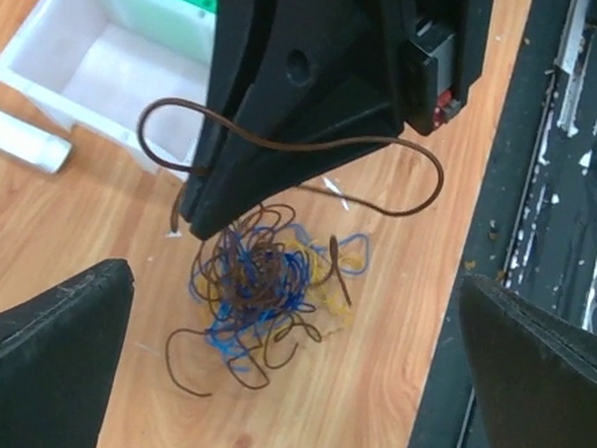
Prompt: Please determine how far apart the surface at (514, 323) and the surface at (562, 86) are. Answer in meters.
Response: ~0.453m

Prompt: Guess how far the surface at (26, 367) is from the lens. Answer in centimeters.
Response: ~9.5cm

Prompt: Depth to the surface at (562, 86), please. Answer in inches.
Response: ~19.7in

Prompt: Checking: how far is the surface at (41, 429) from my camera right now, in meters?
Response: ~0.101m

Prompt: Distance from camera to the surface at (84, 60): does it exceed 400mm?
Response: Yes

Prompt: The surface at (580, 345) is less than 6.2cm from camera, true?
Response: No

